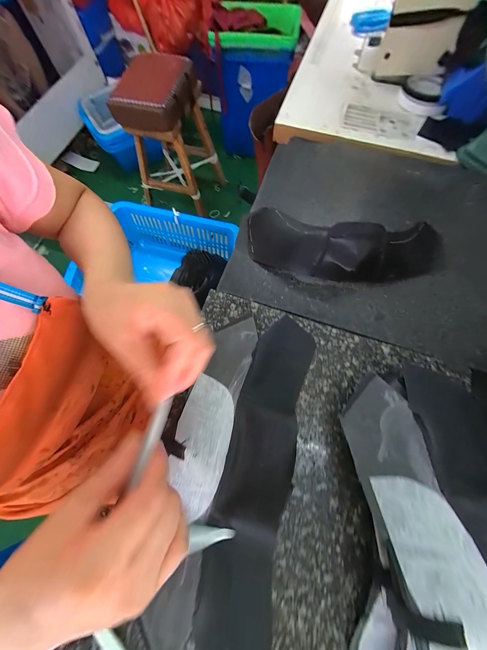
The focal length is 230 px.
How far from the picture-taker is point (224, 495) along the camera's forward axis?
229 mm

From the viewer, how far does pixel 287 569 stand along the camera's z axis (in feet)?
0.721

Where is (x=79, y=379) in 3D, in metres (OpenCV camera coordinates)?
(-0.179, 0.059, 0.247)

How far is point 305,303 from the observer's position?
315mm

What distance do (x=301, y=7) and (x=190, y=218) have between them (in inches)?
52.55

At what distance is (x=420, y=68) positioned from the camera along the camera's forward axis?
43.9cm

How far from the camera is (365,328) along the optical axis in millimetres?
300

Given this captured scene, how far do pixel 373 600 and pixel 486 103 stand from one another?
2.284 ft

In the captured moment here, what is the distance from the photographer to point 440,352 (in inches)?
11.38

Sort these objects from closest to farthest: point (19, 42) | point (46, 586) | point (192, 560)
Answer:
point (46, 586) < point (192, 560) < point (19, 42)

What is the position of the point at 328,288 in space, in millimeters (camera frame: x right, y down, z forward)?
(121, -51, 322)

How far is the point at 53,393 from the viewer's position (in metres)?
0.212

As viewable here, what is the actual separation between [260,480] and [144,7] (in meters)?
2.228

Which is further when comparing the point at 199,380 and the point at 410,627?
the point at 199,380

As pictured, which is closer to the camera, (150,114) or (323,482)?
(323,482)

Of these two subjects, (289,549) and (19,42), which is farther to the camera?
(19,42)

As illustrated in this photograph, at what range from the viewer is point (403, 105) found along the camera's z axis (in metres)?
0.466

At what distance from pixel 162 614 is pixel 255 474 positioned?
134 millimetres

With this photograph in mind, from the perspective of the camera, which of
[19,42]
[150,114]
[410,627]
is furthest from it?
[19,42]

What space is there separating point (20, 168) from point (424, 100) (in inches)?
26.65

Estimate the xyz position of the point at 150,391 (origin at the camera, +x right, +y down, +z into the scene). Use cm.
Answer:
(-6.5, 4.6, 15.8)

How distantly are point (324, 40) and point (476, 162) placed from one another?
1.602 feet

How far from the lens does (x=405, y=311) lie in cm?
30.7
